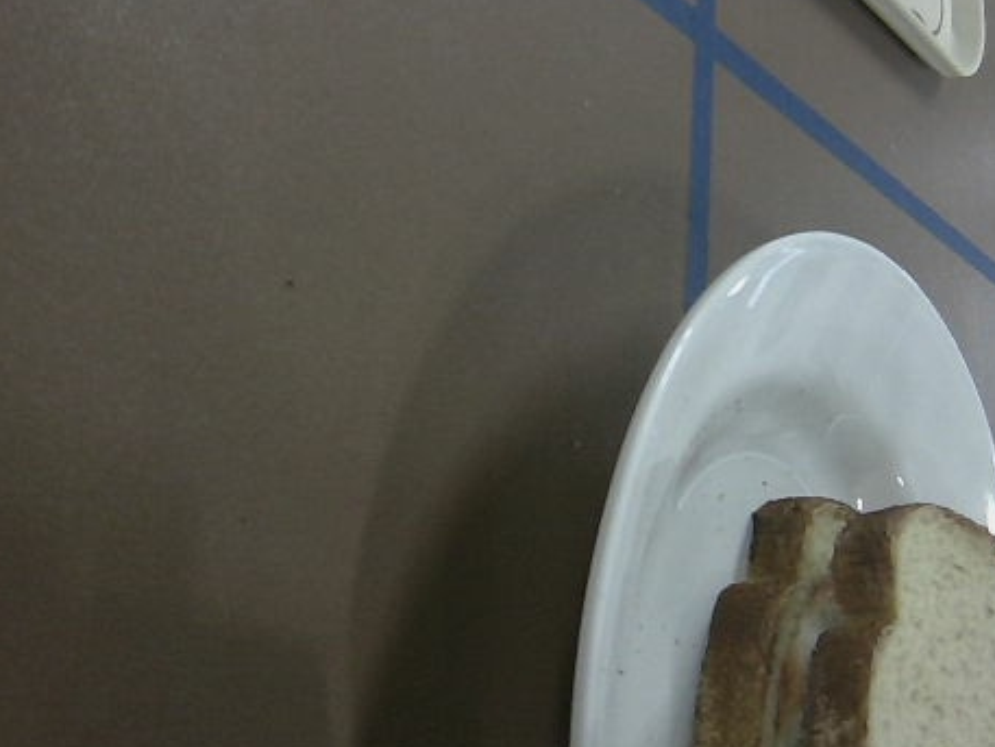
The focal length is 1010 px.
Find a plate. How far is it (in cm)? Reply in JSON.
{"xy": [813, 377], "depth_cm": 25.8}
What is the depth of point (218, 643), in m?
0.147
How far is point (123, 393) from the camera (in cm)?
14.0
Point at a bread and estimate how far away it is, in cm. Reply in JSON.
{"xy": [756, 617], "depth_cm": 22.3}
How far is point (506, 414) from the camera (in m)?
0.199
